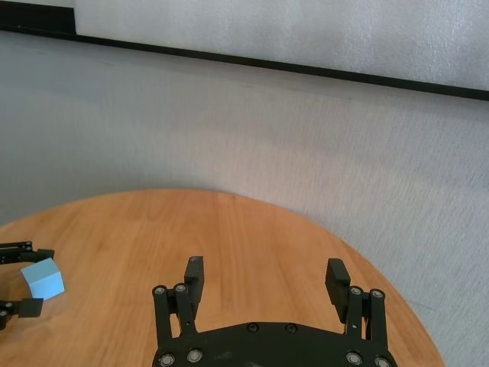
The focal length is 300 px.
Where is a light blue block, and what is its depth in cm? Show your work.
Position in the image: (43, 275)
Edges: (37, 263), (51, 296)
Apparent span = sqrt((51 - 37)^2 + (296 - 263)^2) = 36 px
Physical span ≈ 4.1 cm
Depth = focal length * physical span / apparent span = 300 * 4.1 / 36 = 34.2 cm
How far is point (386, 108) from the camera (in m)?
0.429
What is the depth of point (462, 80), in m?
0.365
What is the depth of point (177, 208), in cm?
52.5
